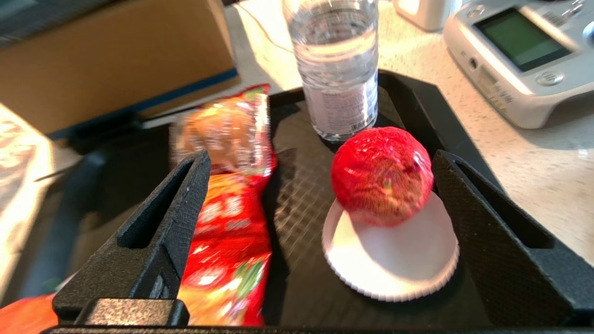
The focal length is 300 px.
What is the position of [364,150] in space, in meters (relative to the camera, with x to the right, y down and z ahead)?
(0.050, -0.011, 0.228)

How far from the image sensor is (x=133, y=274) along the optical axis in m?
0.07

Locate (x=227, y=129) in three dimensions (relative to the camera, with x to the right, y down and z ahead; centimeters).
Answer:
(-7.2, -3.6, 30.5)

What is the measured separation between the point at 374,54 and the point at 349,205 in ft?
0.43

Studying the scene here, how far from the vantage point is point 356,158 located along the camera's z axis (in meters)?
0.23

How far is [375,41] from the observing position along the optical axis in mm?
256

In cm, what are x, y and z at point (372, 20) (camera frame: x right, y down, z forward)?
(6.0, -11.6, 24.1)

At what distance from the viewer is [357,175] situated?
0.23 m

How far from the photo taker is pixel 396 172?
0.22 meters

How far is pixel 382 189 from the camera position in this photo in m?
0.22

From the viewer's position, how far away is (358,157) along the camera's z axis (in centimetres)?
22.8

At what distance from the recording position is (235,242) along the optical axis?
0.26 meters

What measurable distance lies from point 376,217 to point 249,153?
139 millimetres

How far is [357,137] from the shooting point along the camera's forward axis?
238 millimetres

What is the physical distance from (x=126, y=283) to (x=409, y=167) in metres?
0.19
